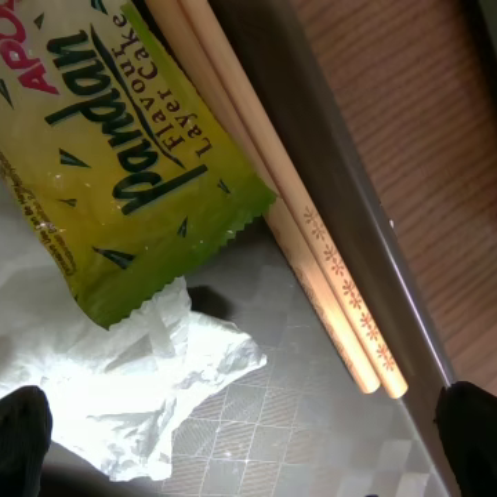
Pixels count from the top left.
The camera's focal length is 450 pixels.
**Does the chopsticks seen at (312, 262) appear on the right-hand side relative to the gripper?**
yes

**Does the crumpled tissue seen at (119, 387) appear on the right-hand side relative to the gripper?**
no

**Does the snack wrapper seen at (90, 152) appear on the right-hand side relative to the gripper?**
no

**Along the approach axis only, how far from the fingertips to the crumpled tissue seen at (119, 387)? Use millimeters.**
15

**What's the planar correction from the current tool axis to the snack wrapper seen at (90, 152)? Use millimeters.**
33 to the left, then 48 up

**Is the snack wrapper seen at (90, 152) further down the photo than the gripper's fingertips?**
no

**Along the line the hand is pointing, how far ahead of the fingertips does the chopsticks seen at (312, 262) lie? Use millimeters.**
46

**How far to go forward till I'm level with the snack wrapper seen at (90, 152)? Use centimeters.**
2.5

